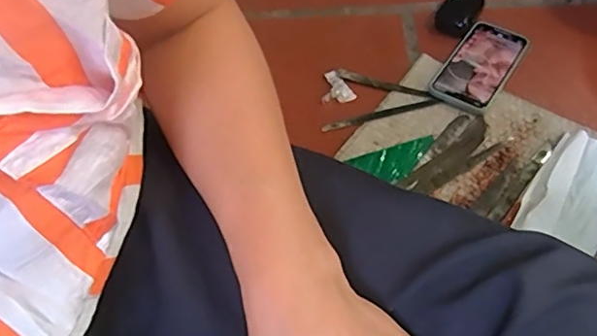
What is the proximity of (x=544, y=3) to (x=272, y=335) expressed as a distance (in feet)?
2.318

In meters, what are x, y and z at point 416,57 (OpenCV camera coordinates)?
(0.156, -0.145, 0.725)

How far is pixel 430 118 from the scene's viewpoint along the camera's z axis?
66.3cm

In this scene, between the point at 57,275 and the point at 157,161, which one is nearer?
the point at 57,275

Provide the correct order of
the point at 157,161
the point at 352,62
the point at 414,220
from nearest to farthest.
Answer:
the point at 414,220
the point at 157,161
the point at 352,62

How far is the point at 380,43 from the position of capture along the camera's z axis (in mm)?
748

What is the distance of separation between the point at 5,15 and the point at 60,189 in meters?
0.074

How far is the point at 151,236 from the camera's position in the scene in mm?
330

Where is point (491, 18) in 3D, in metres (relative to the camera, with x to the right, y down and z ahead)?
(0.270, -0.208, 0.753)

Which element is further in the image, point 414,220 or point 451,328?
point 414,220

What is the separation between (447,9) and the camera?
0.759 metres

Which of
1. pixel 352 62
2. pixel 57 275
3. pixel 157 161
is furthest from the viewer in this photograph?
pixel 352 62

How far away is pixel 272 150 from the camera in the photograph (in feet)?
1.057

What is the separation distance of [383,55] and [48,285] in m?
0.551

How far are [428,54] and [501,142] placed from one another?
16.2 cm

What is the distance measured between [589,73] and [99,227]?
0.640 m

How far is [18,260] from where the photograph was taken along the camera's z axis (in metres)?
0.261

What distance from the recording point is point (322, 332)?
0.264 metres

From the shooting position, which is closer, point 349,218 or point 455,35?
point 349,218

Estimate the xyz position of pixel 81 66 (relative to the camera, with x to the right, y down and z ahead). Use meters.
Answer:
(-0.093, -0.044, 0.254)

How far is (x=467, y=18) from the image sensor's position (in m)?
0.735

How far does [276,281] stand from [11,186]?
11.8 cm

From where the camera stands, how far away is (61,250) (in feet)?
0.903
